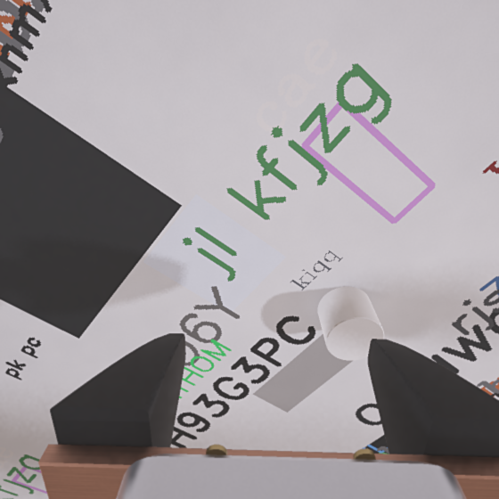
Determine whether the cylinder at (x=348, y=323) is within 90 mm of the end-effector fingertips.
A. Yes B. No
A
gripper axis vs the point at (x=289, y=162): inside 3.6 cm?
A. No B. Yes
A
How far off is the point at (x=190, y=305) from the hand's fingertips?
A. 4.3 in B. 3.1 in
B
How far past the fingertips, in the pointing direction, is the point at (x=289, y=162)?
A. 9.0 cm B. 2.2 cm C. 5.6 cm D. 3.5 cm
C
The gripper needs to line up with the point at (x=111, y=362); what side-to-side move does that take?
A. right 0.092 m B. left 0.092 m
B
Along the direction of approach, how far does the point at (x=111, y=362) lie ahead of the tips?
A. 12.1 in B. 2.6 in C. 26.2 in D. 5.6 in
B
